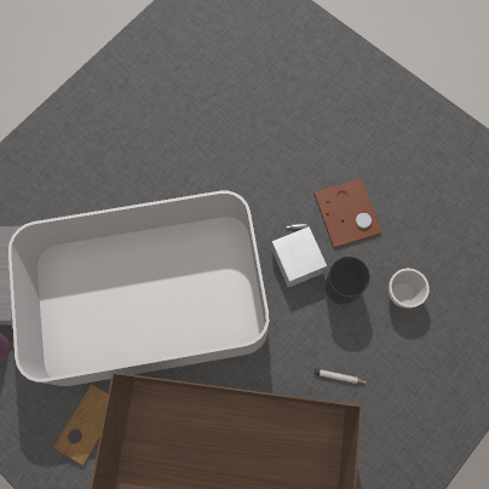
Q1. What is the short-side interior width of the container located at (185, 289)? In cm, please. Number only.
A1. 26

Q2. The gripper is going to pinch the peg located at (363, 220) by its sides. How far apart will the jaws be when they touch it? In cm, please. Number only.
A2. 3

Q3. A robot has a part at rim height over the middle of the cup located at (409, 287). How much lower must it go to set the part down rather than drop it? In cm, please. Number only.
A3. 5

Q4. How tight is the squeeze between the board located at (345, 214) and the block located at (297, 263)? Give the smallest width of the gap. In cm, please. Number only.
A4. 4

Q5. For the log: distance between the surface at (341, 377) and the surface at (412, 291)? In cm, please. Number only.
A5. 21

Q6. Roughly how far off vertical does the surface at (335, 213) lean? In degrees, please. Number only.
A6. 89

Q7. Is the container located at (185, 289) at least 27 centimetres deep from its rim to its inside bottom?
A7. No.

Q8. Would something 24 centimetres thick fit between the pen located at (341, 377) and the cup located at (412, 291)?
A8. No.

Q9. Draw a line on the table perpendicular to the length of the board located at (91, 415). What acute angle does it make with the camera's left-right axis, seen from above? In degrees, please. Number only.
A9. 33

